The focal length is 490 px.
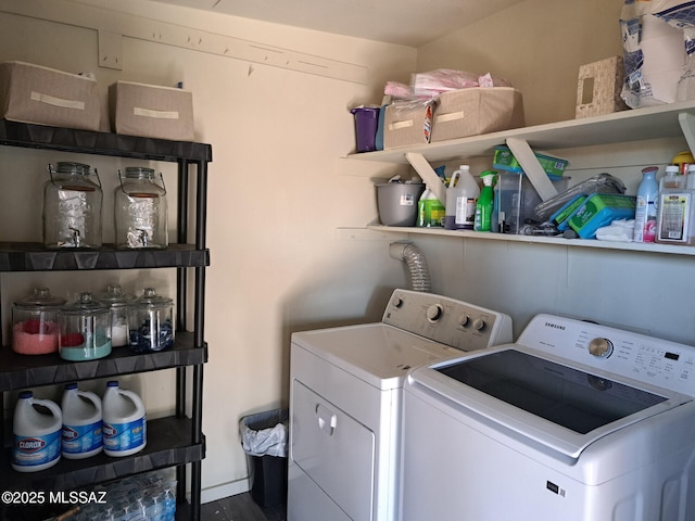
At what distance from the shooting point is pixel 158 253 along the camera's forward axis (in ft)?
5.38

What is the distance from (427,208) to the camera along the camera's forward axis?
7.22 feet

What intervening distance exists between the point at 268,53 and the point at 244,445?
174 cm

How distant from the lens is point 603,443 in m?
1.02

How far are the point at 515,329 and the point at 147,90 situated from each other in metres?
1.67

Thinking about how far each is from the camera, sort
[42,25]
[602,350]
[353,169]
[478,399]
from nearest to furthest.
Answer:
[478,399]
[602,350]
[42,25]
[353,169]

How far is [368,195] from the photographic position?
254cm

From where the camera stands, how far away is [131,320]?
1.77 meters

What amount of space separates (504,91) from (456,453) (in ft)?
4.09

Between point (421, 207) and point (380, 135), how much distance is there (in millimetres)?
388

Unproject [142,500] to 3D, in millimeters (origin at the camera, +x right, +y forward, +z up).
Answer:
(-775, 1854, -911)

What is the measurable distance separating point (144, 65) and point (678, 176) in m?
1.89

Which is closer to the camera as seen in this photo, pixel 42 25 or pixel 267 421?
pixel 42 25

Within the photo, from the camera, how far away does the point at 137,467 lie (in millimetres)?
1701

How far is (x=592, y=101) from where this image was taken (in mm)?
1425

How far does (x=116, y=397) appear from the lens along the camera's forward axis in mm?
1798

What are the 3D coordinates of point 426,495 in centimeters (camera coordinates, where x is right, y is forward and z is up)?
(22, 137, -66)

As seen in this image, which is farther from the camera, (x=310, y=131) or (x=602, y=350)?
(x=310, y=131)

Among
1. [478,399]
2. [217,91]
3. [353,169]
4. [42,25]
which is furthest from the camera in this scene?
[353,169]

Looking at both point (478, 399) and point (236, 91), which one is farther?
point (236, 91)

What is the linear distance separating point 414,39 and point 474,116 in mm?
897

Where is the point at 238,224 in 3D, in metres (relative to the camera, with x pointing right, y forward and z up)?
(-0.49, 2.19, 0.16)

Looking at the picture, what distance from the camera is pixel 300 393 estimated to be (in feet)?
6.37
